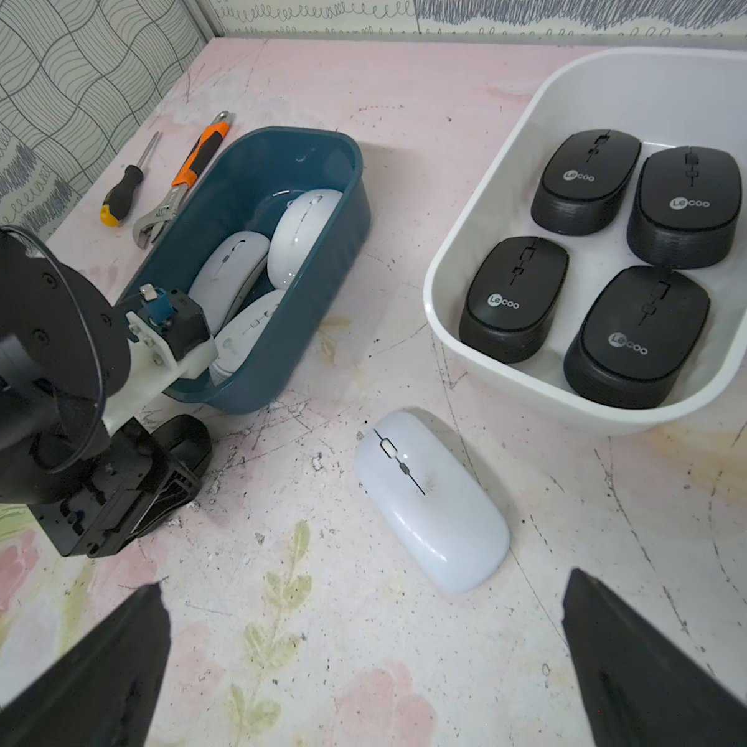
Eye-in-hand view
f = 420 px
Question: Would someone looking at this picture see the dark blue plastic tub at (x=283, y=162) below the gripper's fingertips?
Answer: nope

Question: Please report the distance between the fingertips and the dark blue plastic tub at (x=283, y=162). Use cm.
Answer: 39.9 cm

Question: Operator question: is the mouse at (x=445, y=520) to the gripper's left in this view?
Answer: nope

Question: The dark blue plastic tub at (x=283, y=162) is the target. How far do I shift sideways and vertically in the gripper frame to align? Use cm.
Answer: 8.0 cm left / 7.1 cm up

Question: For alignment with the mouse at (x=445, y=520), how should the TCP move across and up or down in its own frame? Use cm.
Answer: 4.7 cm right / 9.7 cm down

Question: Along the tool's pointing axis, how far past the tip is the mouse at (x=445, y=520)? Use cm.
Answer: 11.9 cm

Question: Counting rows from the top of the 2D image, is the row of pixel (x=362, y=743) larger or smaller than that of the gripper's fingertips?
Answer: larger

